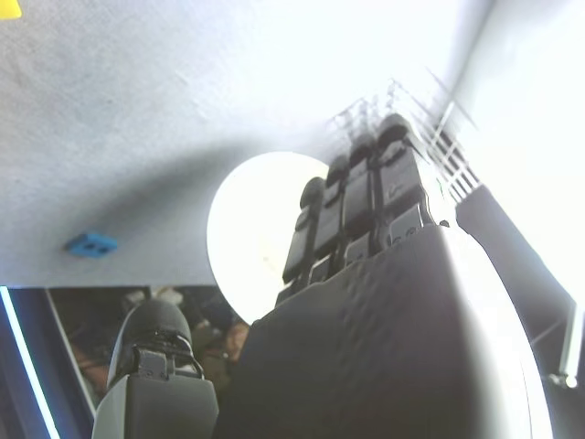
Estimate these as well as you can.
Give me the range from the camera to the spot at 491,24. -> 36.5 centimeters
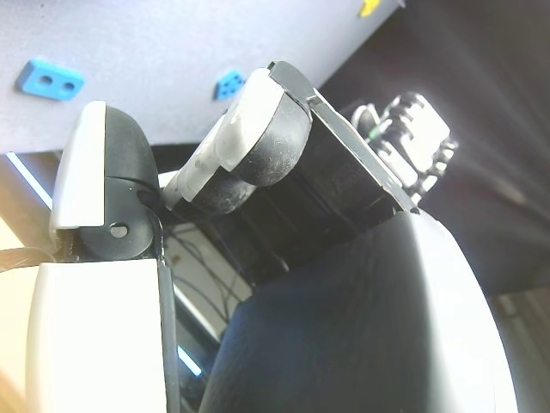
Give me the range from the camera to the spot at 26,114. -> 24.9 centimeters
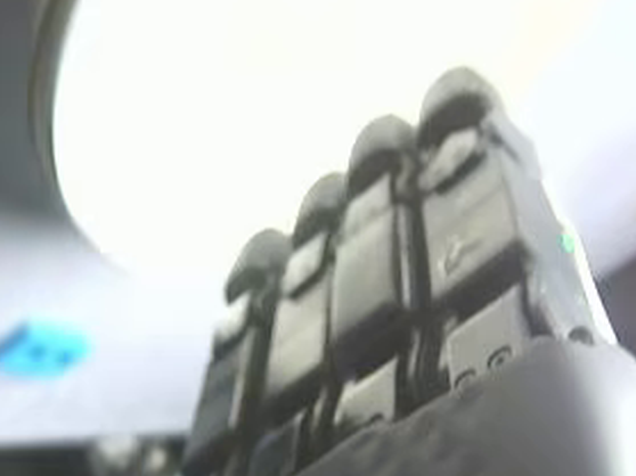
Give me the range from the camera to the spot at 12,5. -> 18.4 centimeters
